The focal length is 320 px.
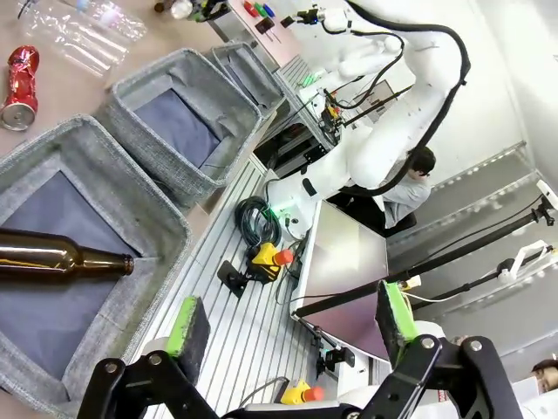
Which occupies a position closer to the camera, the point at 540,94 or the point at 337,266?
the point at 337,266

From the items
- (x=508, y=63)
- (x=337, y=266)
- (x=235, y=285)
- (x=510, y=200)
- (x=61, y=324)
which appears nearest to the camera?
(x=61, y=324)

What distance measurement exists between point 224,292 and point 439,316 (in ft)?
8.531

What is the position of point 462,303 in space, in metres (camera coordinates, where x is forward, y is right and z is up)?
(2.499, 1.682, -0.818)

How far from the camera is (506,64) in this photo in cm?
234.3

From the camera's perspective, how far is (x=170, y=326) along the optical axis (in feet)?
1.821

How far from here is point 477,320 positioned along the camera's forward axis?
7.526 ft

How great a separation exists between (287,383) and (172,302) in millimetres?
379

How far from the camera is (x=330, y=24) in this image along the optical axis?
63.92 inches

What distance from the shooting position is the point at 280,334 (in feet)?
2.617

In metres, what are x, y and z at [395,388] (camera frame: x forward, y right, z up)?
(0.079, 0.034, -0.051)

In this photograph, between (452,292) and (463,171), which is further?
(463,171)

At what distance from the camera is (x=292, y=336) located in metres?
0.832

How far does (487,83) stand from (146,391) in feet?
11.944

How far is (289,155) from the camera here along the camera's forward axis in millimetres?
2305

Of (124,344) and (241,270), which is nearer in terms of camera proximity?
(124,344)

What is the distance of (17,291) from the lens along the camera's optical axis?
244mm

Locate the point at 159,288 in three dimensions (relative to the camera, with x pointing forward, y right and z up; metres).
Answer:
(0.339, -0.139, -0.085)

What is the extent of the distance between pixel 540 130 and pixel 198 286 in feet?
11.076

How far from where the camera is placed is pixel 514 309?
207.3 centimetres

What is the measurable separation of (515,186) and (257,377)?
330.3cm

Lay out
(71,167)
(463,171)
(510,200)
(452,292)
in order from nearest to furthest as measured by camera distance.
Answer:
(71,167), (452,292), (510,200), (463,171)
